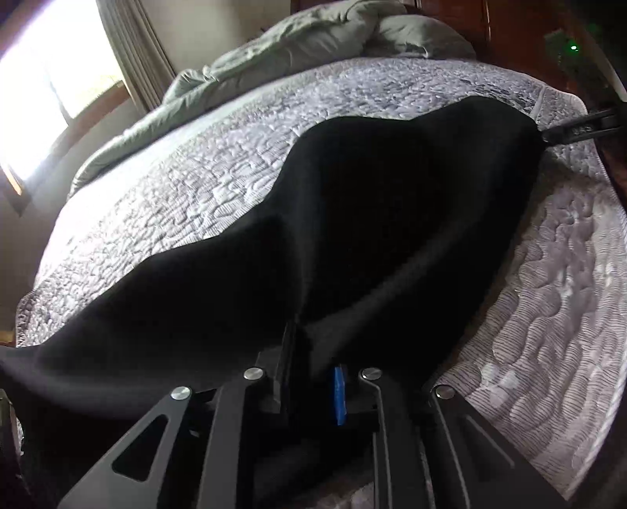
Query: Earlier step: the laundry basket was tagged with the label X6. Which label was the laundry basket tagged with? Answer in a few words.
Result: Label X6
Query: How far back from the lens is the black pants seen at (392, 215)?
Result: About 118 mm
Query: In the actual world, the grey quilted bed seen at (195, 176) is how far from point (159, 228)?
Result: About 95 mm
Query: How much distance separates the camera from point (453, 291)?
Result: About 106 mm
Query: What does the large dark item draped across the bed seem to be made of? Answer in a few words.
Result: Soft fabric
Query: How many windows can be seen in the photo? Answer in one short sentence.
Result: There is one window.
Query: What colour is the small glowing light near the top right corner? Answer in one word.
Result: Green
